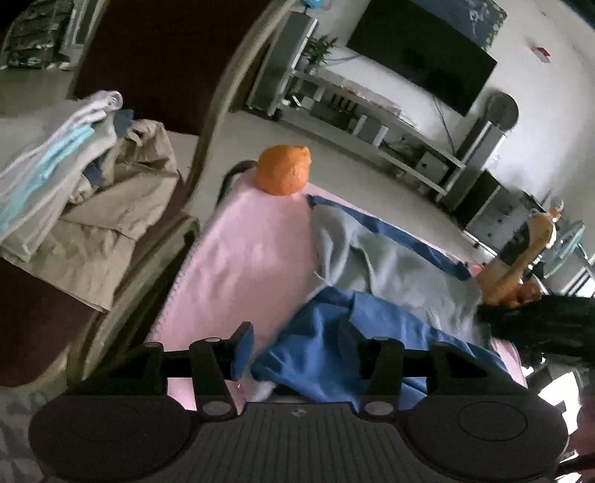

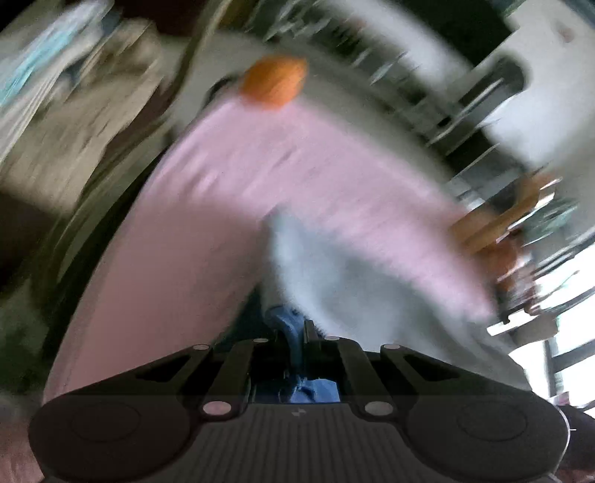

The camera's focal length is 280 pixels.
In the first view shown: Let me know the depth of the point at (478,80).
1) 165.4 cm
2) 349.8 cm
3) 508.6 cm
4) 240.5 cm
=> 1
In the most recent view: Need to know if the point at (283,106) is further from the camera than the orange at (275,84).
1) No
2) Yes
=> 2
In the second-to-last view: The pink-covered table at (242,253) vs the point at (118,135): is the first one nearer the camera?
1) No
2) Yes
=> 1
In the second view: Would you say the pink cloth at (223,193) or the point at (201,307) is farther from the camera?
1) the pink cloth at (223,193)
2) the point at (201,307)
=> 1
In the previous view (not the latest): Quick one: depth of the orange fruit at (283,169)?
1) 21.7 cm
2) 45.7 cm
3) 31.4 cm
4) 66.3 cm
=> 2
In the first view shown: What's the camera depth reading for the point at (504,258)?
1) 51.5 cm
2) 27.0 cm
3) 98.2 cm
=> 1
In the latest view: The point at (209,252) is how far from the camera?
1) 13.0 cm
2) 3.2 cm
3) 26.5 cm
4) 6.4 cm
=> 3
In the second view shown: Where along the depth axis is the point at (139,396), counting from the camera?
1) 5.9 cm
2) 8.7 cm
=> 1
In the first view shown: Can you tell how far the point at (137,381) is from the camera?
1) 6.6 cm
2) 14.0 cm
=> 1
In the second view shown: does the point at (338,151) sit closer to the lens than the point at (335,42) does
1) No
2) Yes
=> 2
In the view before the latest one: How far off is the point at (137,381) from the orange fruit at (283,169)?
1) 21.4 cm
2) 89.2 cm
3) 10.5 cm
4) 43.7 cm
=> 4
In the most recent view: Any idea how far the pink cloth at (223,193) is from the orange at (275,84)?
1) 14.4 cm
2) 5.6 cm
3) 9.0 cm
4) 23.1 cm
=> 4
